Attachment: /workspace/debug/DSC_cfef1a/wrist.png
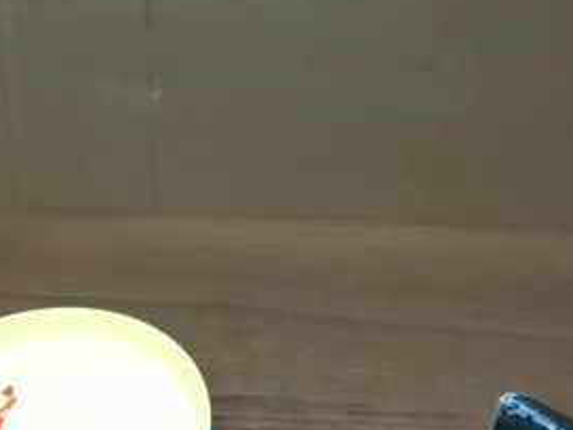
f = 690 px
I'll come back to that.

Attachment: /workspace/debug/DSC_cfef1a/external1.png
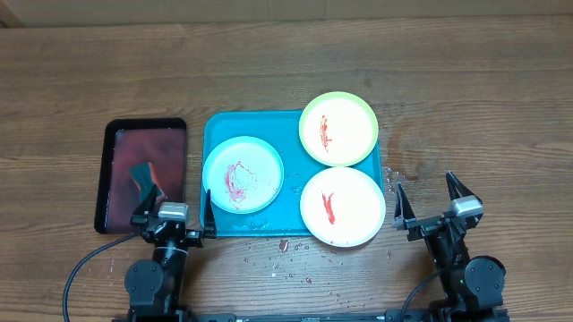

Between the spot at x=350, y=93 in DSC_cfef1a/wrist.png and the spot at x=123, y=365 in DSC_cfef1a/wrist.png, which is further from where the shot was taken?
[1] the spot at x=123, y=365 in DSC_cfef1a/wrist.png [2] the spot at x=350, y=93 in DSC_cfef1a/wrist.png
[2] the spot at x=350, y=93 in DSC_cfef1a/wrist.png
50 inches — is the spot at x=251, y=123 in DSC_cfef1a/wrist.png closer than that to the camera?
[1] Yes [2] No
[1] Yes
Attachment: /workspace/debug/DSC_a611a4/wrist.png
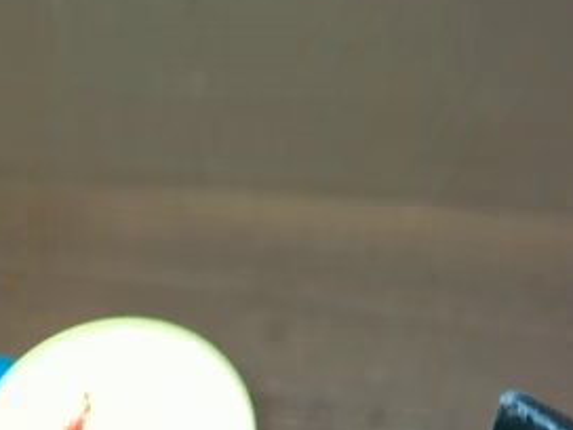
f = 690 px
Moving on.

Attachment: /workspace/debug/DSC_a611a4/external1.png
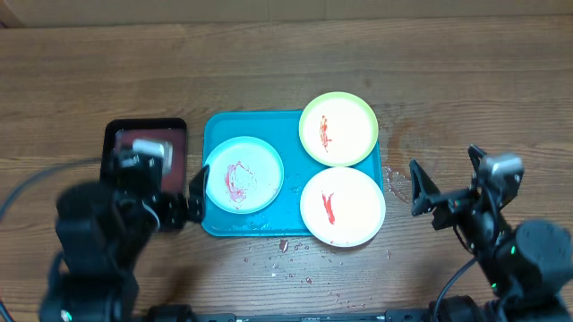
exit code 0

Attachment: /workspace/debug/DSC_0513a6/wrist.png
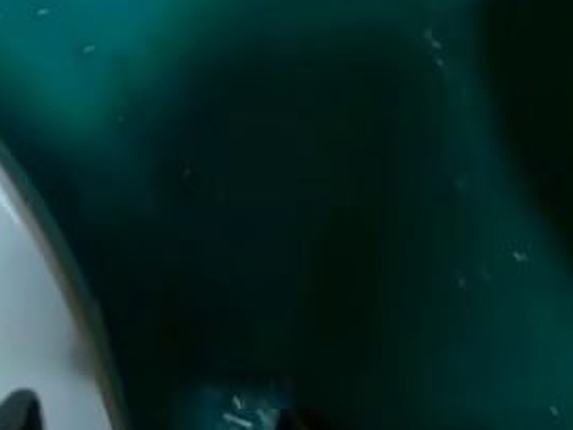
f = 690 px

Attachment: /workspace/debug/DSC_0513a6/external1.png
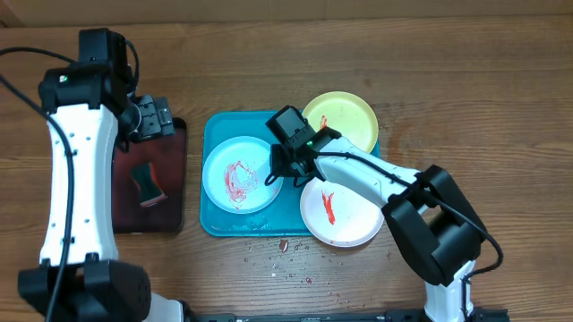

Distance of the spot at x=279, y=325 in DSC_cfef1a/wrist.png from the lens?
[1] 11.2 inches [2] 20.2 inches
[2] 20.2 inches
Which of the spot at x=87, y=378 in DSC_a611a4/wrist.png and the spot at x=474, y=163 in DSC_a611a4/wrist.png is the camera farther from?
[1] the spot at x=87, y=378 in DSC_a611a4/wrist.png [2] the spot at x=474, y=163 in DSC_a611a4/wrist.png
[2] the spot at x=474, y=163 in DSC_a611a4/wrist.png
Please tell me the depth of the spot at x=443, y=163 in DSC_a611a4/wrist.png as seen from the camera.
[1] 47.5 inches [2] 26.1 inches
[2] 26.1 inches
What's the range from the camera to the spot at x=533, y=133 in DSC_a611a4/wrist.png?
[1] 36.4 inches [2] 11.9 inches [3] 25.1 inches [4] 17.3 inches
[3] 25.1 inches
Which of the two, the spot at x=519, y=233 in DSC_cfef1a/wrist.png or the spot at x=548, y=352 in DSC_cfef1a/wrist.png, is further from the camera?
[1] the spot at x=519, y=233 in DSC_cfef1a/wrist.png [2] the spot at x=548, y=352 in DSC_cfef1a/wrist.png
[1] the spot at x=519, y=233 in DSC_cfef1a/wrist.png
